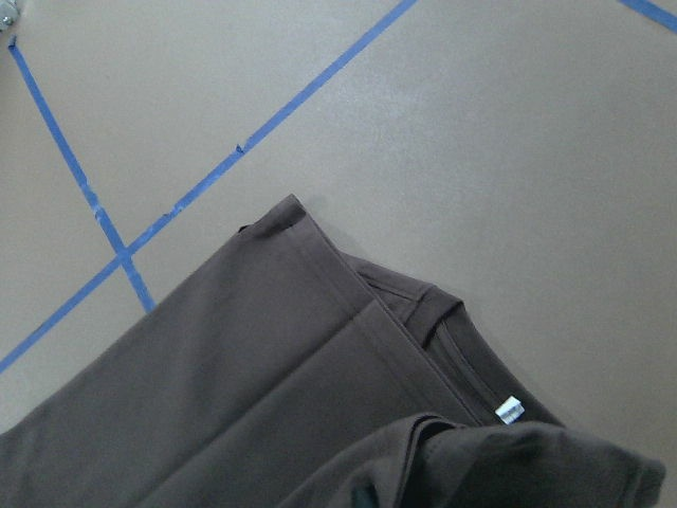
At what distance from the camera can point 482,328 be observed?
11.26 inches

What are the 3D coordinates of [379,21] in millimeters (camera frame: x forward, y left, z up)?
(388, -31, 183)

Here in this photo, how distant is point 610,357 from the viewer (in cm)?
26.0

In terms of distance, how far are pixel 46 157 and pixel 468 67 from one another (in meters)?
0.40

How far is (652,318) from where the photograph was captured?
0.851ft

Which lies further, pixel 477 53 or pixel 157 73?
pixel 157 73

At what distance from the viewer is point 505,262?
29.4cm

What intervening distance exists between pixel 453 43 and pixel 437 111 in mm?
58

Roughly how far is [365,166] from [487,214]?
9.2 centimetres

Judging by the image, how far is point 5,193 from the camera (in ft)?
1.56

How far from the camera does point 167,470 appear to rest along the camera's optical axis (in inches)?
12.69

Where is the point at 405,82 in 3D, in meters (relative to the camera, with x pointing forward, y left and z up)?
(0.361, -0.049, 0.126)

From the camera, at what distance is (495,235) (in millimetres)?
301

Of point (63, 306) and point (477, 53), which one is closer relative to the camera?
point (477, 53)

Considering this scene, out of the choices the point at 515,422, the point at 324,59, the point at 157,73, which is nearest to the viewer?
the point at 515,422

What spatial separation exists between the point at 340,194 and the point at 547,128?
142 millimetres

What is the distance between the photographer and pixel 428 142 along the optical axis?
13.30 inches

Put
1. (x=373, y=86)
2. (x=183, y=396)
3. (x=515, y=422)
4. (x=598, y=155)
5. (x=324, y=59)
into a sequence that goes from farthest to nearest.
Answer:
(x=324, y=59)
(x=373, y=86)
(x=183, y=396)
(x=598, y=155)
(x=515, y=422)

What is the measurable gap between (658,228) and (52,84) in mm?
557

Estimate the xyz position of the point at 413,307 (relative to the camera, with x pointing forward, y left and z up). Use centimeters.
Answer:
(30.2, -4.5, -3.4)

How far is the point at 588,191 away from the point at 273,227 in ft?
0.68

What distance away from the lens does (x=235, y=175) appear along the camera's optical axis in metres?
0.39

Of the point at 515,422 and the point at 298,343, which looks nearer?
the point at 515,422
